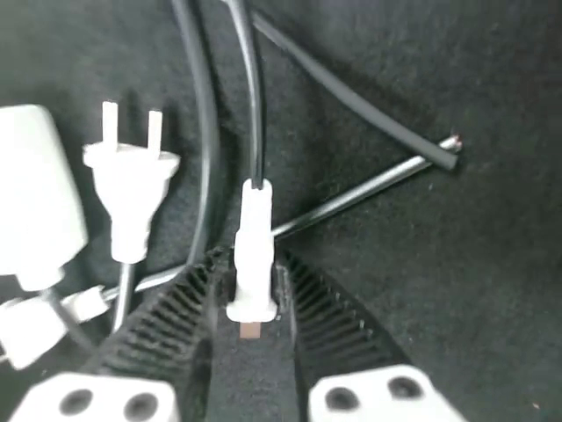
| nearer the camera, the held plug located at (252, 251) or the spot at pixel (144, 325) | the spot at pixel (144, 325) |
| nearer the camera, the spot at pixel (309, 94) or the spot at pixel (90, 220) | the spot at pixel (309, 94) |
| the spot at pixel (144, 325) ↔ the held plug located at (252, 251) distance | 3.5 cm |
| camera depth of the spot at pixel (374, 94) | 11.2 cm |
